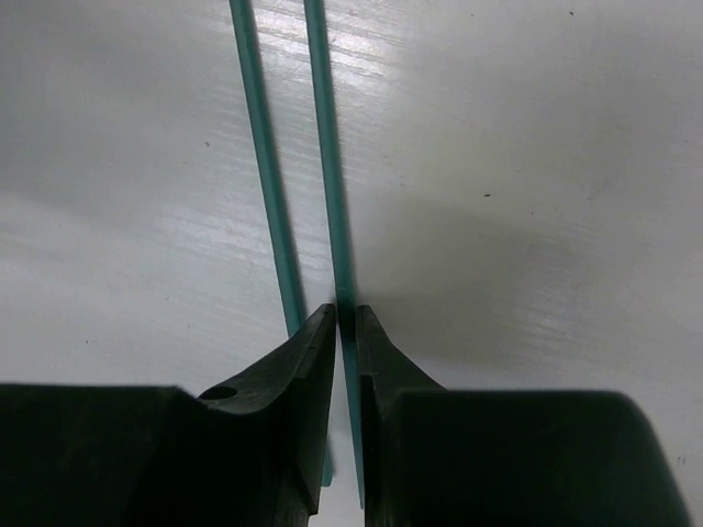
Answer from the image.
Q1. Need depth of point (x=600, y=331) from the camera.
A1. 13.8 cm

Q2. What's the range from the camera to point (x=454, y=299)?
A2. 14.2 cm

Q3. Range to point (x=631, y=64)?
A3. 11.0 cm

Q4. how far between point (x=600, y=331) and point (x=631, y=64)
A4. 7.9 cm

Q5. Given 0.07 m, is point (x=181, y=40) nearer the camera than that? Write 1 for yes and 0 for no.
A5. 0

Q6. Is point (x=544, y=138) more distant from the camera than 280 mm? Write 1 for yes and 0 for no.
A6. 0

